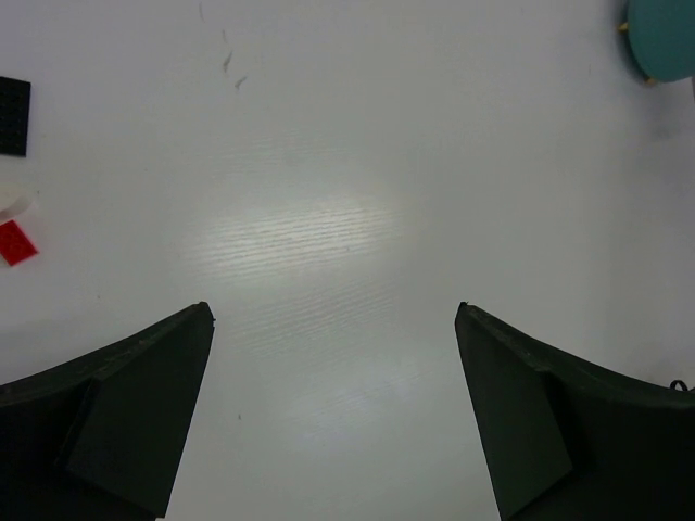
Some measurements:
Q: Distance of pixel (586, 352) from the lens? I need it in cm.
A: 52.5 cm
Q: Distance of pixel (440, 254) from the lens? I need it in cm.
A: 41.9 cm
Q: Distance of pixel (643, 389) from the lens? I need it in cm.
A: 7.4 cm
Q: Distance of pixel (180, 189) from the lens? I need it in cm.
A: 30.9 cm
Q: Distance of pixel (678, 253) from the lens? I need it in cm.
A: 63.7 cm
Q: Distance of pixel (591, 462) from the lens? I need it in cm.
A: 6.7 cm
